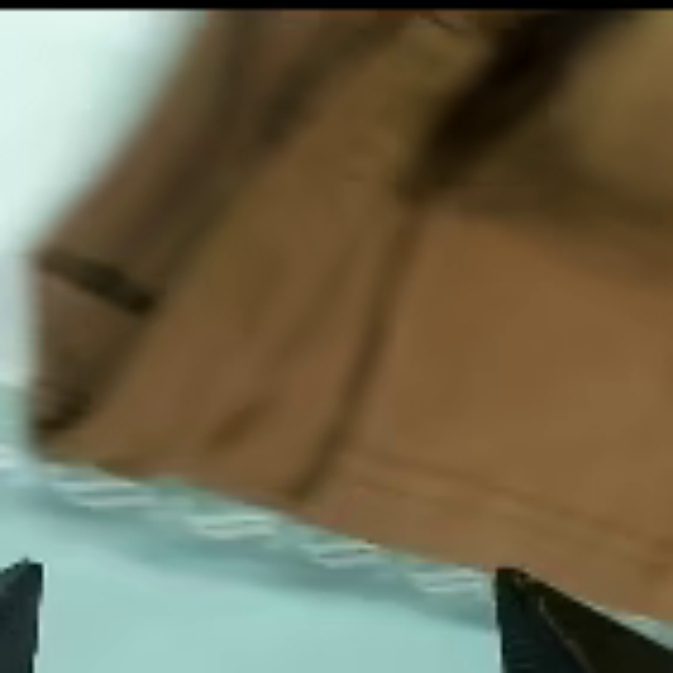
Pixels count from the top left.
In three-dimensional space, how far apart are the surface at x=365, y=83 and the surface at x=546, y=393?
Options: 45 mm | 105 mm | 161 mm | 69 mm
105 mm

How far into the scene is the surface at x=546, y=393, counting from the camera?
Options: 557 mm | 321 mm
321 mm

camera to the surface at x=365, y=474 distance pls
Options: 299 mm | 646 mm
299 mm

